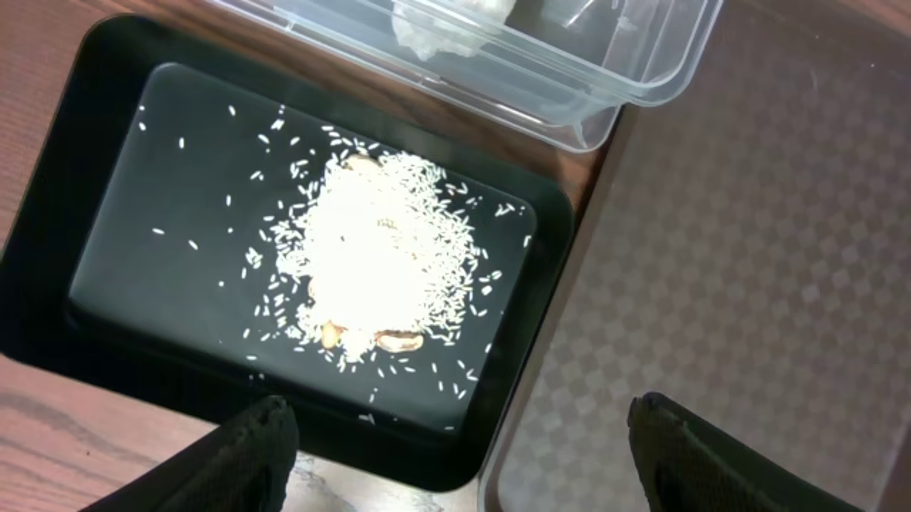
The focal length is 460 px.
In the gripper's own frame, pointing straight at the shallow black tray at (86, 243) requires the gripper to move down.
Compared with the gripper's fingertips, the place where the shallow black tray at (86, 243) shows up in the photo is higher.
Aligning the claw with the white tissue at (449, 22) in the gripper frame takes 4 millimetres to the left and 76 millimetres up.
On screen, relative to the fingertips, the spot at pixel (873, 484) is lower.
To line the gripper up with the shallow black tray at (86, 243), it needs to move 219 millimetres to the left.
